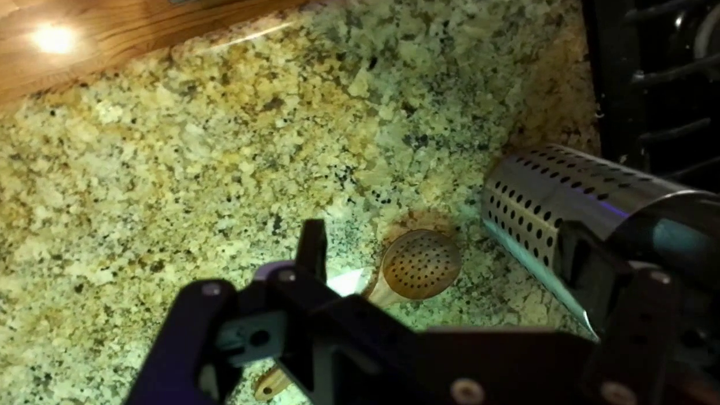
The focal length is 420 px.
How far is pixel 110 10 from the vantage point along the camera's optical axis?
0.355 metres

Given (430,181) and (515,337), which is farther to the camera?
(430,181)

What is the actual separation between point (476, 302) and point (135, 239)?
0.361 m

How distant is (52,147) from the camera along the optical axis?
382 millimetres

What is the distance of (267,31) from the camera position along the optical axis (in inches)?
14.61

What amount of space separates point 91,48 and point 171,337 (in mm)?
366

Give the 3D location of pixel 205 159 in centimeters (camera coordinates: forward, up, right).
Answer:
(39.8, 4.0, -14.5)

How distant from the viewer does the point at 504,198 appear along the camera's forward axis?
38.1 centimetres

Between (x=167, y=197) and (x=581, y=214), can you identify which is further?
(x=167, y=197)

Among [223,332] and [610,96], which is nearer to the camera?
[223,332]

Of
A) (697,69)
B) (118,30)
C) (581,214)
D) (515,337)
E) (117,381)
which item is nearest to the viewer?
(515,337)

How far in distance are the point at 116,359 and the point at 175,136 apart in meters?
0.250

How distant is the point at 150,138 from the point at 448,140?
0.914 ft

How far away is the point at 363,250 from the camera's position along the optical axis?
44.2 cm

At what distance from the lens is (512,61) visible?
1.307 feet

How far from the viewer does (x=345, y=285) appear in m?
0.452

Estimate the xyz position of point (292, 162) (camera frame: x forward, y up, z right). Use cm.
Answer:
(40.7, 3.9, -6.4)

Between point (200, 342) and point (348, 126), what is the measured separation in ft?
1.081

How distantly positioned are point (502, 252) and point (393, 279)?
12.4 cm

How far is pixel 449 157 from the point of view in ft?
1.380

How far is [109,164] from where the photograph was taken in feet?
1.283

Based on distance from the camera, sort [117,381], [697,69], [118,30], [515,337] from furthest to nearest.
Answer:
[117,381] > [697,69] > [118,30] > [515,337]

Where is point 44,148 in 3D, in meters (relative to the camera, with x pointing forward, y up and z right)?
(0.381, 0.048, -0.281)
